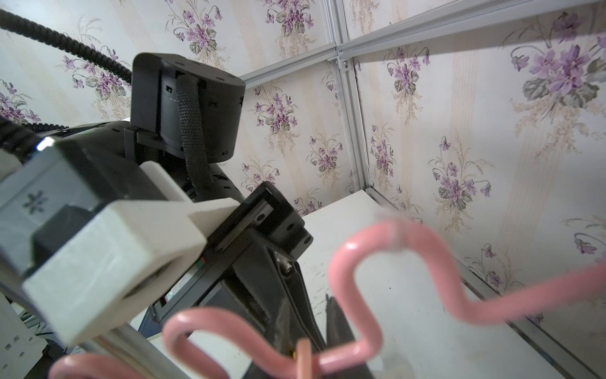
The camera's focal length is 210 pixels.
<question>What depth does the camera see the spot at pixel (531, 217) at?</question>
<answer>302 mm</answer>
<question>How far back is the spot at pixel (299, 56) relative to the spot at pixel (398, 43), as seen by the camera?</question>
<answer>166 mm</answer>
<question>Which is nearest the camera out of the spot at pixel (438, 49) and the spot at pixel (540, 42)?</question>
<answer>the spot at pixel (540, 42)</answer>
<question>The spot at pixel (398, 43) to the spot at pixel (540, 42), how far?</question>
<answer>185 mm</answer>
